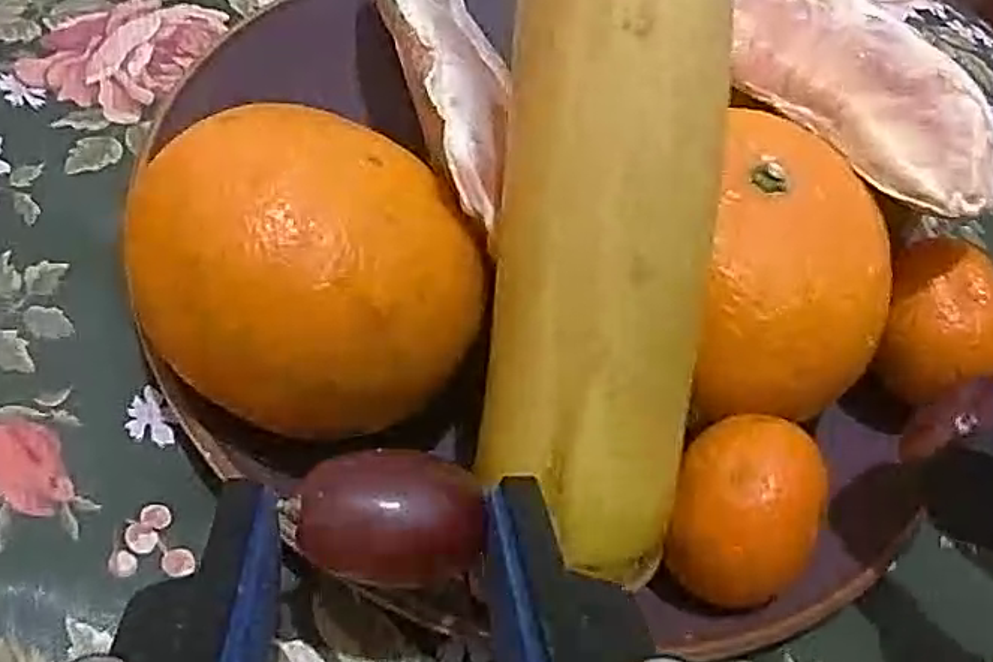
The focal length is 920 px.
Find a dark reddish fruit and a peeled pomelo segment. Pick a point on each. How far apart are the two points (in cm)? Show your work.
Dark reddish fruit: pixel (382, 514), depth ~ 12.5 cm
Peeled pomelo segment: pixel (823, 54), depth ~ 17.7 cm
Gap in the image plane ~ 12.2 cm
Depth gap = 17.7 - 12.5 = 5.2 cm
Total distance = sqrt(gap in the image plane**2 + depth gap**2) = sqrt(12.2**2 + 5.2**2) = 13.3 cm
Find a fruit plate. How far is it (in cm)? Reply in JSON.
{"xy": [315, 48], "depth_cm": 22.9}
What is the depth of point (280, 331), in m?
0.136
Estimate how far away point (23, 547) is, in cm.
14.7
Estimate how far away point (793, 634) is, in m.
0.154
